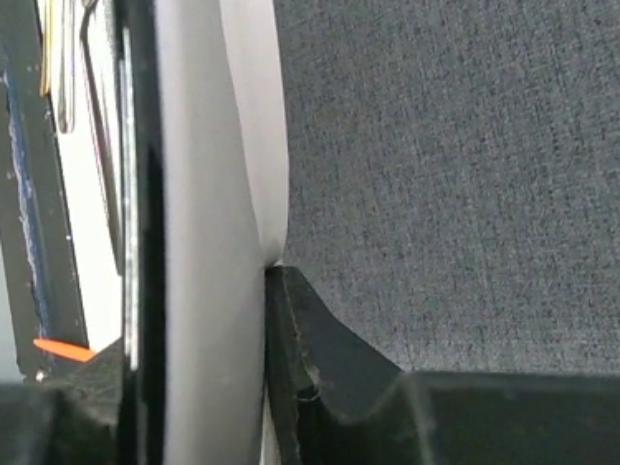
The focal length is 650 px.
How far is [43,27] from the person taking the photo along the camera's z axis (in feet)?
1.374

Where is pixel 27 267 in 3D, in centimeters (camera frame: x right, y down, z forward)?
(-21.4, 2.6, 47.6)

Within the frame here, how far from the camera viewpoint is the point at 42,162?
0.439 meters

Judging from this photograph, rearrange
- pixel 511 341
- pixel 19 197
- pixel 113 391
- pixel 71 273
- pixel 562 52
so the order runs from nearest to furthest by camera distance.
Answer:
pixel 113 391
pixel 562 52
pixel 511 341
pixel 71 273
pixel 19 197

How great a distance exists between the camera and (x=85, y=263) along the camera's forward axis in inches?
15.94

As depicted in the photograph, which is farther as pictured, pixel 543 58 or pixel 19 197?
pixel 19 197

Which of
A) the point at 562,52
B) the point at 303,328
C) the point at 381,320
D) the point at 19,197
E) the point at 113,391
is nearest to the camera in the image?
the point at 113,391

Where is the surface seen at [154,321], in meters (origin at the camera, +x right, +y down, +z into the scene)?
(-0.018, 0.010, 0.074)

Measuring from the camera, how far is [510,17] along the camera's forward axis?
181 mm

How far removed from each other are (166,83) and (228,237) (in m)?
0.021

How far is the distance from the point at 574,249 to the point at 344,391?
119mm

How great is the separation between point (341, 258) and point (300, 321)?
13.6 cm

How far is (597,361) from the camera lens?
177 mm

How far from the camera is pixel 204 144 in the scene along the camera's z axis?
78 mm

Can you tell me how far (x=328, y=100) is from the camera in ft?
0.771

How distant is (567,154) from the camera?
0.175 meters

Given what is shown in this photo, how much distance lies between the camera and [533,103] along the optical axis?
0.590 ft

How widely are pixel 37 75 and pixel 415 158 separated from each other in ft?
1.068

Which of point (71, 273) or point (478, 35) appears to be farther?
point (71, 273)

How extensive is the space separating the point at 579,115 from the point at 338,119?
0.086 m

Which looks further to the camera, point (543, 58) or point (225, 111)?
point (543, 58)

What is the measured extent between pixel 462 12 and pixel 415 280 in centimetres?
8.5

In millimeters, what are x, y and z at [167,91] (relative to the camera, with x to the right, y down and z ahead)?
(-17, -16, 74)
